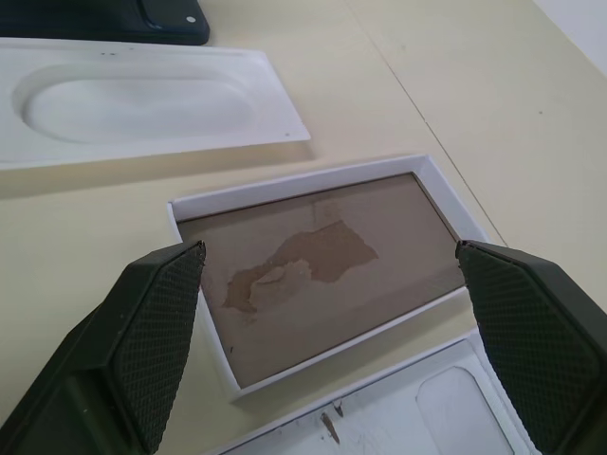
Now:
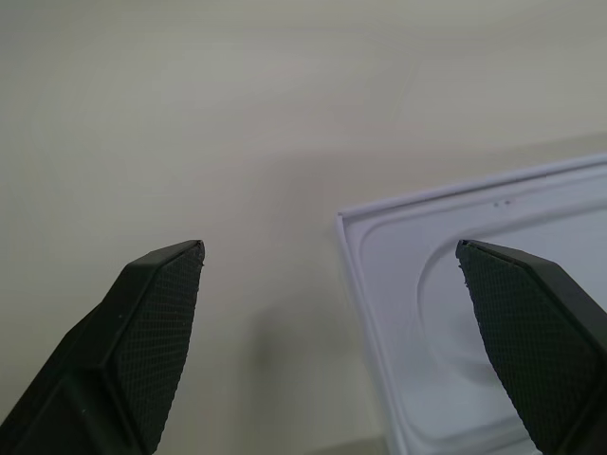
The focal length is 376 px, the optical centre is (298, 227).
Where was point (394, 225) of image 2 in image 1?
[220, 228]
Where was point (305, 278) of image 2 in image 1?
hidden
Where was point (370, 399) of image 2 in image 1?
[207, 359]
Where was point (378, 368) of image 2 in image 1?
[213, 334]
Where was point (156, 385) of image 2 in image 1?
on the gripper
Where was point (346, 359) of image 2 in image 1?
hidden
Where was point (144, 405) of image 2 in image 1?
on the gripper
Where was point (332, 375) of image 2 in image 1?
hidden
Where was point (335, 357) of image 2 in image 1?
hidden
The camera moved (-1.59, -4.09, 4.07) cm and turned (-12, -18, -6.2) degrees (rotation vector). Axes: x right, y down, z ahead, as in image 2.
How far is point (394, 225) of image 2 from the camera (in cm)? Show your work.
In image 1: (220, 228)
Lens distortion: small
Without the rotation = (220, 228) rotated by (12, 18, 6.2) degrees = (344, 146)
Shift in y = 146 - 225 = -79 px
Pixels from centre = 146 - 227 = -81 px
Depth = (focal length × move down - pixels from centre × move ahead) / shift = (376 × (-4.09) - (-81) × 4.07) / (-79) = (-1537.84 - (-329.67)) / (-79) = -1208.17 / (-79) = 15.3 cm
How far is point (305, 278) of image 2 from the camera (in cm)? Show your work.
In image 1: hidden, so can't triangulate
Estimated depth ≈ 14.4 cm
